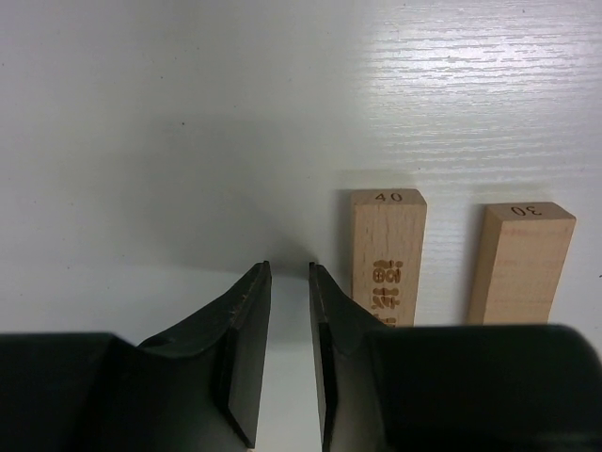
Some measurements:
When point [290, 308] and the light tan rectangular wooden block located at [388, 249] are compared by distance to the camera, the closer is the light tan rectangular wooden block located at [388, 249].
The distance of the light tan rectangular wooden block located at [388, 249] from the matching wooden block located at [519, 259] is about 4.6 centimeters.
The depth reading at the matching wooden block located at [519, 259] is 12.8 centimeters.
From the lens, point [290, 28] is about 11.4 centimeters away.
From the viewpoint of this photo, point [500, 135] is 12.3 centimeters away.
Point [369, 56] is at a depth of 11.6 centimeters.
